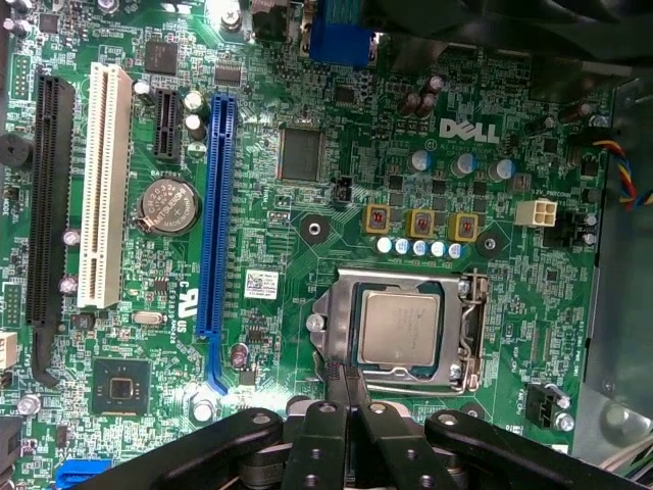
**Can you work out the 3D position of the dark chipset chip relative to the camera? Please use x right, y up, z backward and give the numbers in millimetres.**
(-80, -54, -159)

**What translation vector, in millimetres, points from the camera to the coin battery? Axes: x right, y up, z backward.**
(-60, 19, -153)

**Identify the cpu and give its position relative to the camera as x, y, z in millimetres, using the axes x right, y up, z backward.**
(31, -31, -165)

